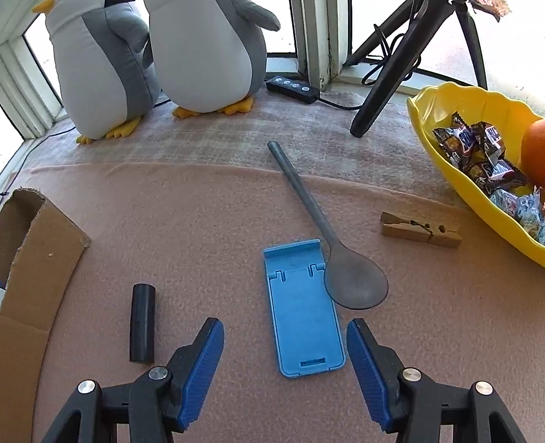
How far away from the viewer does the spoon seen at column 331, row 241 sit?
~162 millimetres.

Looking at this photo, what's the depth of the point at column 386, row 313?
~134 millimetres.

I want to know how far the point at column 424, row 144 is from the camera.
~150 millimetres.

Could you estimate how far the point at column 283, row 216 is from the camera?
~184 millimetres.

Can you tell how far the point at column 267, row 180 is from the camera?
~206 millimetres.

Depth-wise, which is further back, the point at column 468, row 257 or the point at column 418, row 69?
The point at column 418, row 69.

